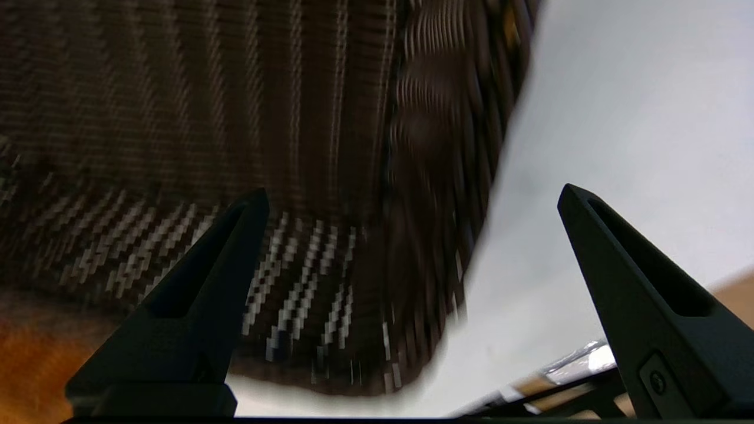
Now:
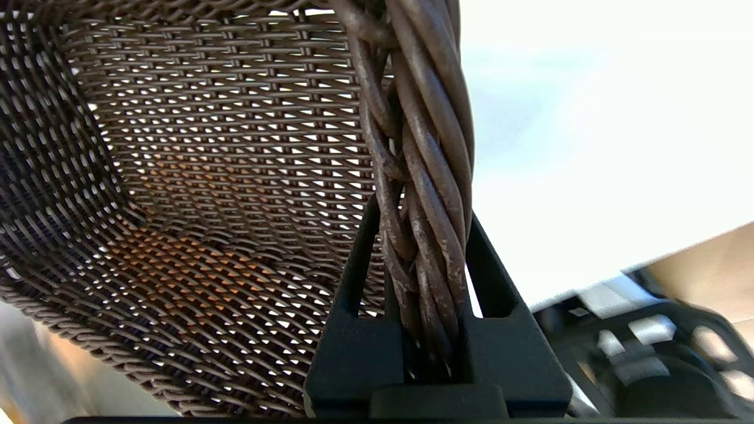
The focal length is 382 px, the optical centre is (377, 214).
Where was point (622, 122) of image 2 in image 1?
[590, 128]
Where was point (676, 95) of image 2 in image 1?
[659, 84]
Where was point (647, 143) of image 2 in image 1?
[624, 155]
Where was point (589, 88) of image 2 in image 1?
[542, 81]
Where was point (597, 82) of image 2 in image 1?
[551, 71]
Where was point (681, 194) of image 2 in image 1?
[669, 219]
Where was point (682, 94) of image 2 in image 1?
[667, 82]
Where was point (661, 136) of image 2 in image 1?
[641, 143]
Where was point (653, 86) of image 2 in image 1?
[629, 73]
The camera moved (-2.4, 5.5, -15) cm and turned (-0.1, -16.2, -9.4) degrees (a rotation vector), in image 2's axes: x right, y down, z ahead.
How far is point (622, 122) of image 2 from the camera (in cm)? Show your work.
Same point in image 1: (590, 128)
Lens distortion: small
Corrected for the turn = (590, 128) rotated by (0.1, 16.2, 9.4) degrees = (779, 161)
Parallax in x = 779 − 622 = 157 px
Pixels from centre = 779 − 377 = 402 px
Depth = (focal length × move right − pixels from centre × move ahead) / parallax = (382 × (-2.4) − 402 × (-15)) / 157 = (-916.8 − (-6030)) / 157 = 5113.2 / 157 = 32.6 cm
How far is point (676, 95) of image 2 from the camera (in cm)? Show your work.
Same point in image 1: (659, 84)
Lens distortion: small
Corrected for the turn = (659, 84) rotated by (0.1, 16.2, 9.4) degrees = (905, 114)
Parallax in x = 905 − 676 = 229 px
Pixels from centre = 905 − 377 = 528 px
Depth = (focal length × move right − pixels from centre × move ahead) / parallax = (382 × (-2.4) − 528 × (-15)) / 229 = (-916.8 − (-7920)) / 229 = 7003.2 / 229 = 30.6 cm
